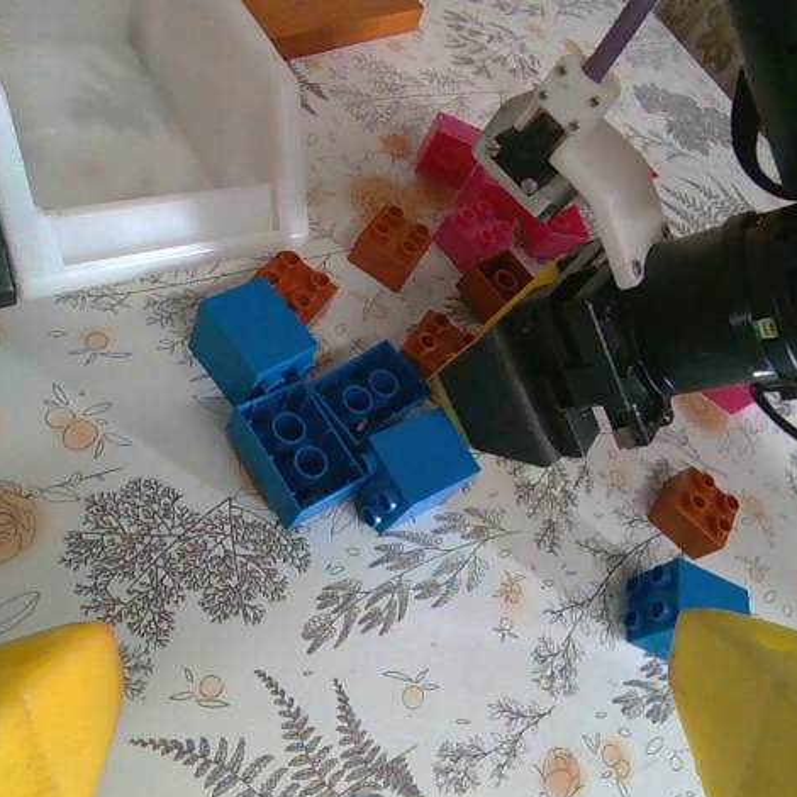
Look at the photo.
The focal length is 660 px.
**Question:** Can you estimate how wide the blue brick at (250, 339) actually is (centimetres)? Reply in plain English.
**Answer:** That'd be about 4.2 centimetres.

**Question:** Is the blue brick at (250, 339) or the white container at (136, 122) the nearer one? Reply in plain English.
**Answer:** That's the blue brick.

